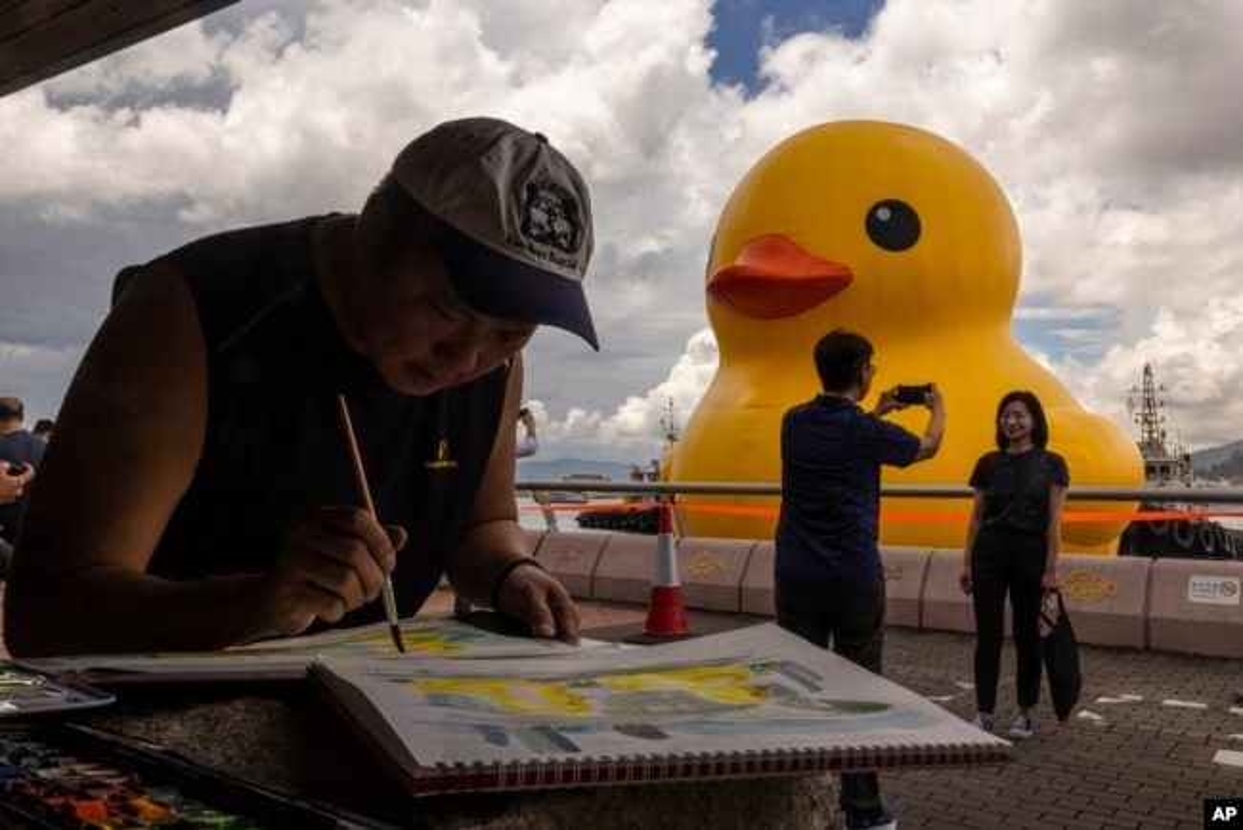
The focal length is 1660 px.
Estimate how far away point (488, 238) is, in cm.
129.2
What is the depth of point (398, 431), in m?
1.442
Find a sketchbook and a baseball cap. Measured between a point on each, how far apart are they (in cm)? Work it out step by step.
Sketchbook: at (641, 716), depth ≈ 112.1 cm
Baseball cap: at (505, 220), depth ≈ 129.6 cm
Difference across the image ≈ 37.0 cm
Depth difference = 129.6 - 112.1 = 17.5 cm
Distance = √(difference across the image² + depth difference²) = √(37.0² + 17.5²) = 40.9 cm
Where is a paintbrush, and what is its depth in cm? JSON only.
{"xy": [371, 509], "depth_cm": 127.0}
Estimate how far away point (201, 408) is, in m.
1.321
